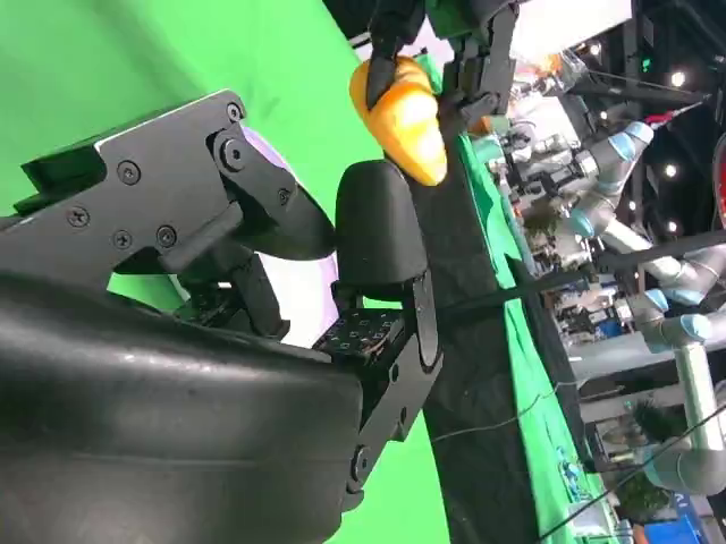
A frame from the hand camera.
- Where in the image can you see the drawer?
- Drawer not visible
- Find the held bread and give the pixel.
- [408, 119]
